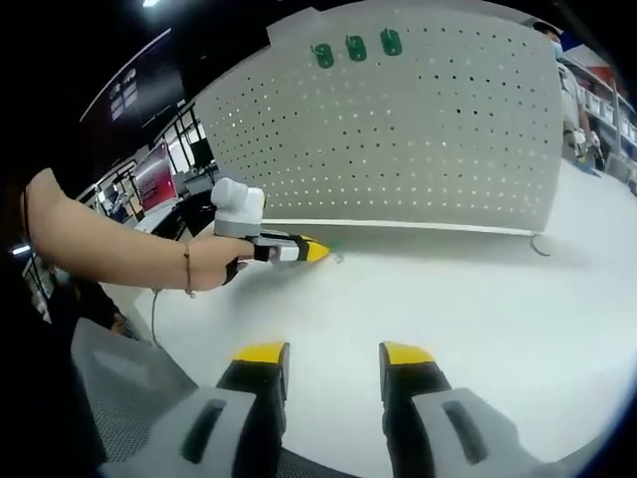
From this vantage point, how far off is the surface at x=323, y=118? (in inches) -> Around 11.7 in.
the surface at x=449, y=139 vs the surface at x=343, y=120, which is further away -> It would be the surface at x=343, y=120.
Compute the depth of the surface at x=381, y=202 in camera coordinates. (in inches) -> It's about 14.1 in away.
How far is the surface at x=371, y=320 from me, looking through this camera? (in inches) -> The camera is 9.4 in from the surface at x=371, y=320.
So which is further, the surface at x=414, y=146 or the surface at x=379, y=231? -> Looks like the surface at x=379, y=231.
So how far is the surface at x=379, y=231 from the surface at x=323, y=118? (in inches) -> About 8.7 in, straight-line.
